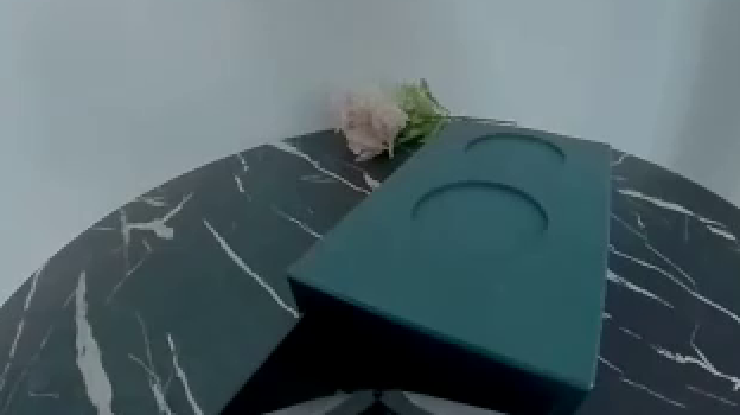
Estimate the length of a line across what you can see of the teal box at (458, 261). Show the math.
Real size: about 14.4 cm
Edge pixels: (322, 239), (603, 286)
Size in the image = sqrt((603 - 322)^2 + (286 - 239)^2) = 285 px
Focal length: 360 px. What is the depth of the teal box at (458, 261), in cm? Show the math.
Distance from the camera = focal length * real size / size in the image = 360 * 14.4 / 285 = 18.2 cm
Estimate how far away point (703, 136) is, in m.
0.636
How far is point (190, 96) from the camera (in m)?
0.444
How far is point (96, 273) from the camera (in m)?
0.290
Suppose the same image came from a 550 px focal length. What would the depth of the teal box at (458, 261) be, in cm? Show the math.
Distance from the camera = focal length * real size / size in the image = 550 * 14.4 / 285 = 27.8 cm
